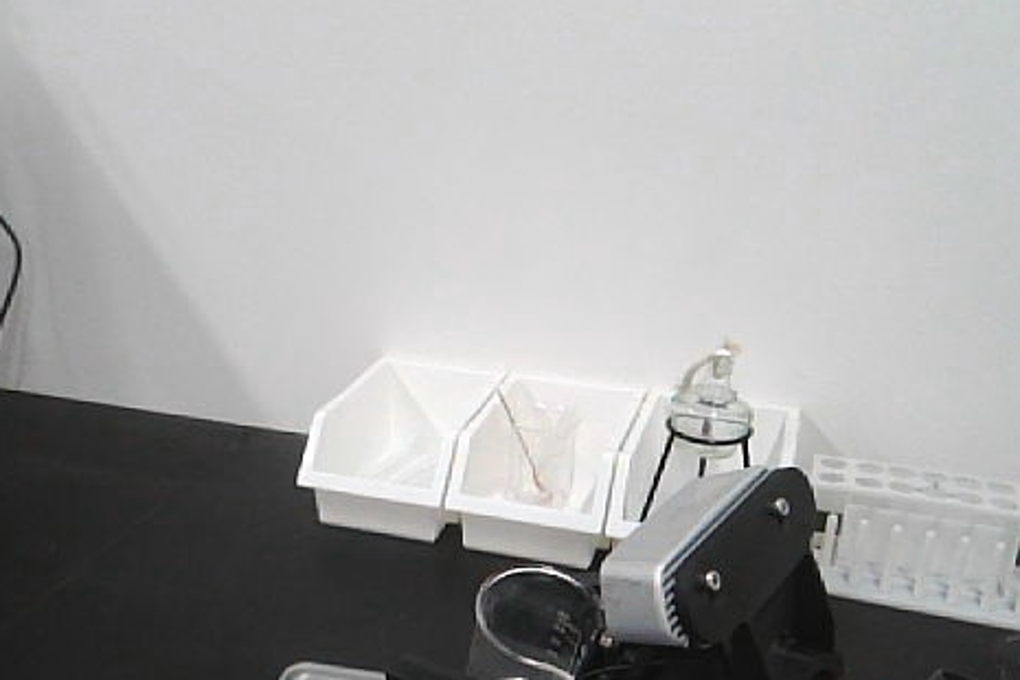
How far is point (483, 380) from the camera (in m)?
1.233
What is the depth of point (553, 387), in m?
1.208
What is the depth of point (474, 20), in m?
1.097
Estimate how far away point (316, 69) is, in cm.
117.8
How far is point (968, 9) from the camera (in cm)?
94.3
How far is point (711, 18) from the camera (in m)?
1.027
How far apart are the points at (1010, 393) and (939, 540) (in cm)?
17.3
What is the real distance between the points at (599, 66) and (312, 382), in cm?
49.5
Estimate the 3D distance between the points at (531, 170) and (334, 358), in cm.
33.5
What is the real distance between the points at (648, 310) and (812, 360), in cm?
17.6
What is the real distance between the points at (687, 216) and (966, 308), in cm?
28.2
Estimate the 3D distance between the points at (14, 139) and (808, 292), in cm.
97.3
